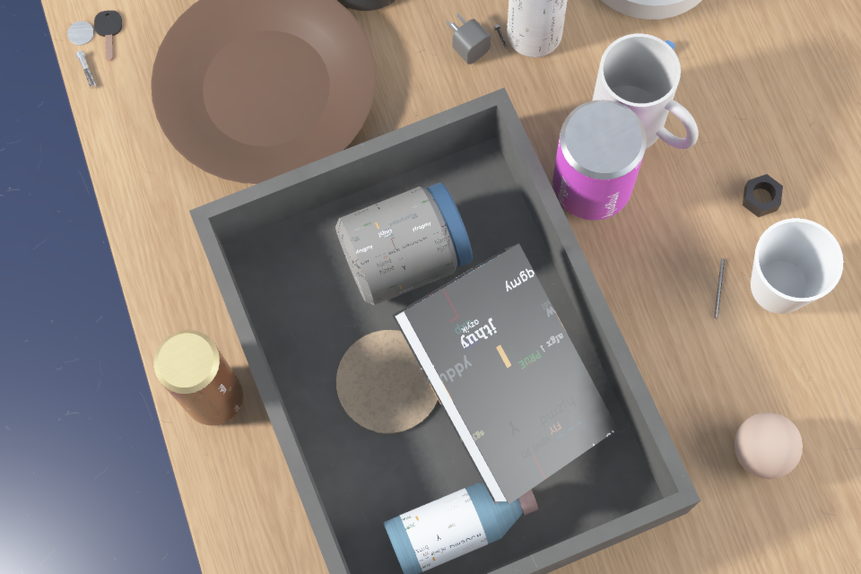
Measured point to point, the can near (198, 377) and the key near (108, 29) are 0.42m apart.
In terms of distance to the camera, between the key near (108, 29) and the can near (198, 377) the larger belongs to the key.
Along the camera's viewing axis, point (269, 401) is 1.16m out.
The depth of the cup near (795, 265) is 1.26m.
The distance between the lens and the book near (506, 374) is 1.15m.
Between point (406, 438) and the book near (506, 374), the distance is 0.13m.
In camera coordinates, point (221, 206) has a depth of 1.21m.
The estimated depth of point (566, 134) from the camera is 1.19m.
